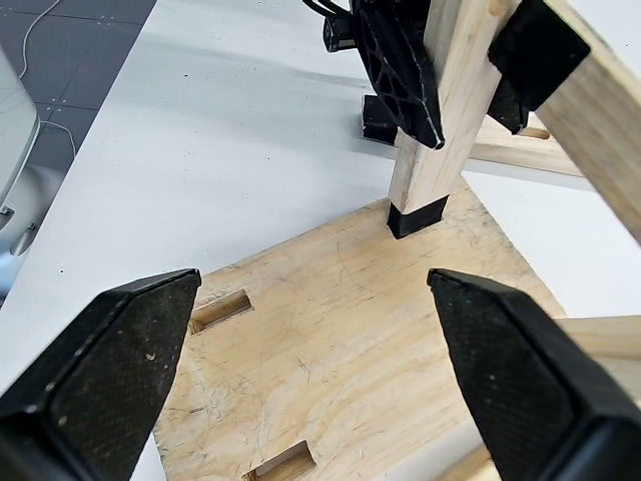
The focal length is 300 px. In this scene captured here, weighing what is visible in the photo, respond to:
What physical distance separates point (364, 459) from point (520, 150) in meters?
0.24

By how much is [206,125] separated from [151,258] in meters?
0.12

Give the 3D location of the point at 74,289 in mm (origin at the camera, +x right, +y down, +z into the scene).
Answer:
(-159, 18, 200)

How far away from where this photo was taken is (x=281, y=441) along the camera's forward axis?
0.16 meters

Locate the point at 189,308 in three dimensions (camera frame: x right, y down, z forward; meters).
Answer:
(-0.039, 0.015, 0.095)

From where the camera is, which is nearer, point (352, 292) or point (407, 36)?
point (407, 36)

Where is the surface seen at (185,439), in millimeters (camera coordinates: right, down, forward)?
(-68, 93, 159)

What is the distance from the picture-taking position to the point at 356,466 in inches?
6.37

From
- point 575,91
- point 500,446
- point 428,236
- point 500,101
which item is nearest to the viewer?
point 500,446

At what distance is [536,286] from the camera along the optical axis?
187mm

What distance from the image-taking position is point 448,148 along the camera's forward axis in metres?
0.16

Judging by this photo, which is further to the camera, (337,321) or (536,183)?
(536,183)

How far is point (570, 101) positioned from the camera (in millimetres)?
109

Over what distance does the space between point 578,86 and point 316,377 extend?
0.17 m

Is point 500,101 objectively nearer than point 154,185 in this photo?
Yes

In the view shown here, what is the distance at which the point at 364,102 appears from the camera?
0.794 feet

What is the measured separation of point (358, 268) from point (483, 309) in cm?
12.3

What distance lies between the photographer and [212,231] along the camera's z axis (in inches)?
8.57

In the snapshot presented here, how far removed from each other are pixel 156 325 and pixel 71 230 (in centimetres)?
19.4

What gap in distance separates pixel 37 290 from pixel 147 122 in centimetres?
14.7

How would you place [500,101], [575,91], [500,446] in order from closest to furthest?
1. [500,446]
2. [575,91]
3. [500,101]

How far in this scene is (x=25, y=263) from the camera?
0.20 metres

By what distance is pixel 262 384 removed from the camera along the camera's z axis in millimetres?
168
